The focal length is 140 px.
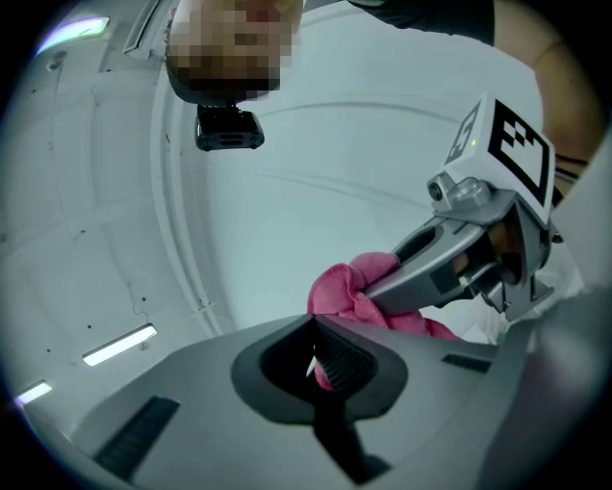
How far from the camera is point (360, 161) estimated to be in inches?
17.42

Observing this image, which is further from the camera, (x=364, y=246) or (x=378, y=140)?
(x=364, y=246)

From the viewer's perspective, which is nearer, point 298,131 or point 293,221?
point 298,131

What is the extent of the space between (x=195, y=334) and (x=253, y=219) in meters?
2.517

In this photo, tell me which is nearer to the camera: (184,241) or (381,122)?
(381,122)

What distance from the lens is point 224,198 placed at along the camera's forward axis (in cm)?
105.7

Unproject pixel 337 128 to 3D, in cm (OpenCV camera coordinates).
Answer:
(11.1, -42.2, 43.7)

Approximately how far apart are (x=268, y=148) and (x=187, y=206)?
4.942 feet

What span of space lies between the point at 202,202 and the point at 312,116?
1.485 metres

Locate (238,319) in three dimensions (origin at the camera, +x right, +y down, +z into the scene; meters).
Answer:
(-1.035, 1.127, 1.963)

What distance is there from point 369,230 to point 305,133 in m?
0.468

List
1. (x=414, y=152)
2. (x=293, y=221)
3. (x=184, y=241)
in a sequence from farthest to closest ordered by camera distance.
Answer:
(x=184, y=241)
(x=293, y=221)
(x=414, y=152)

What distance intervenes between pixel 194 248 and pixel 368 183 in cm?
211.4

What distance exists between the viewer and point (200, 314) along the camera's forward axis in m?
1.609

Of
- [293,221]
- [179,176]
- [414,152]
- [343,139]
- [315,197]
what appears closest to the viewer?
[414,152]

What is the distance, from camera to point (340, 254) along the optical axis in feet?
2.045

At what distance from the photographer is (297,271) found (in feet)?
2.704

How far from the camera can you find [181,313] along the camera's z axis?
171.7 cm

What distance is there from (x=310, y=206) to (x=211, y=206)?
1.156m

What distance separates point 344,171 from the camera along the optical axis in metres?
0.488

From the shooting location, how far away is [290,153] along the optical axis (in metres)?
0.586

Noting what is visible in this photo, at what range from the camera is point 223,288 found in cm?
182.7

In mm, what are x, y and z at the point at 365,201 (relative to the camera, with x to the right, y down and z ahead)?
(211, -155, 486)
